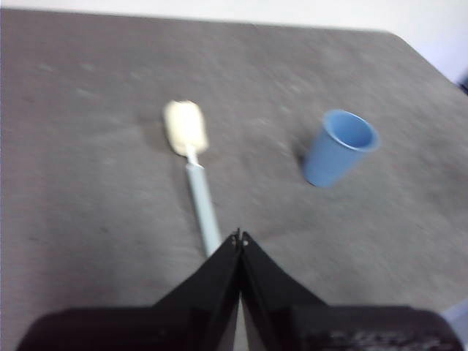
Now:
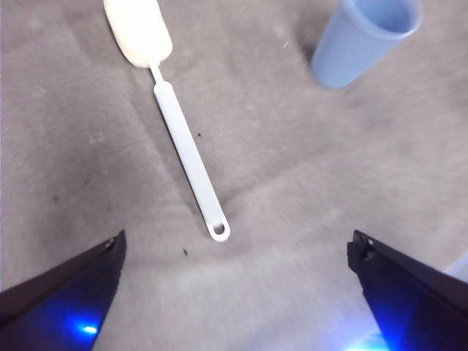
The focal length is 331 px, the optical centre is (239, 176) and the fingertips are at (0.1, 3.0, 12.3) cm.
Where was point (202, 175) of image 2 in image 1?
[212, 230]
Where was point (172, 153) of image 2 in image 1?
[192, 212]
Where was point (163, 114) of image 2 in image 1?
[192, 186]
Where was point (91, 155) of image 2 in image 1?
[135, 205]
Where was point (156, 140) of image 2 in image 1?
[183, 202]
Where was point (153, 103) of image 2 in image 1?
[186, 179]
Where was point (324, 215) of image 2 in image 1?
[302, 273]
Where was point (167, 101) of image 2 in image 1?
[197, 176]
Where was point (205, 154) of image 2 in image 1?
[218, 217]
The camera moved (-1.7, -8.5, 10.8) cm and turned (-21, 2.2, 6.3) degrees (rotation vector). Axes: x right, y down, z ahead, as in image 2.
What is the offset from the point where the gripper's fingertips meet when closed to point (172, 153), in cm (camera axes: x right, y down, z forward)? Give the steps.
Match in image 1: (192, 212)
Lens distortion: small
Corrected for the turn = (192, 212) rotated by (21, -2.2, -6.3) degrees = (175, 95)
Parallax in y = 95 - 153 = -58 px
Pixels from centre = 95 - 176 = -81 px
Depth = (focal length * move down - pixels from centre * move ahead) / parallax = (331 * (-8.5) - (-81) * 10.8) / (-58) = (-2813.5 - (-874.8)) / (-58) = -1938.7 / (-58) = 33.4 cm
Right of the camera = (x - centre x) * depth / focal length = (172 - 239) * 33.4 / 331 = -6.8 cm
Down from the camera = (y - centre y) * depth / focal length = (153 - 176) * 33.4 / 331 = -2.3 cm
Offset = (right, down, depth) - fingertips = (-6.8, -2.3, 33.4) - (0.1, 3.0, 12.3) = (-6.9, -5.3, 21.1) cm
Between the fingers? no
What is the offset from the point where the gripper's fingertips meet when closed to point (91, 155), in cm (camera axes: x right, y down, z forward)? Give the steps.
Match in image 1: (135, 205)
Lens distortion: small
Corrected for the turn = (135, 205) rotated by (21, -2.2, -6.3) degrees = (115, 94)
Parallax in y = 94 - 155 = -61 px
Pixels from centre = 94 - 176 = -82 px
Depth = (focal length * move down - pixels from centre * move ahead) / parallax = (331 * (-8.5) - (-82) * 10.8) / (-61) = (-2813.5 - (-885.6)) / (-61) = -1927.9 / (-61) = 31.6 cm
Right of the camera = (x - centre x) * depth / focal length = (91 - 239) * 31.6 / 331 = -14.1 cm
Down from the camera = (y - centre y) * depth / focal length = (155 - 176) * 31.6 / 331 = -2.0 cm
Offset = (right, down, depth) - fingertips = (-14.1, -2.0, 31.6) - (0.1, 3.0, 12.3) = (-14.2, -5.0, 19.3) cm
Between the fingers? no
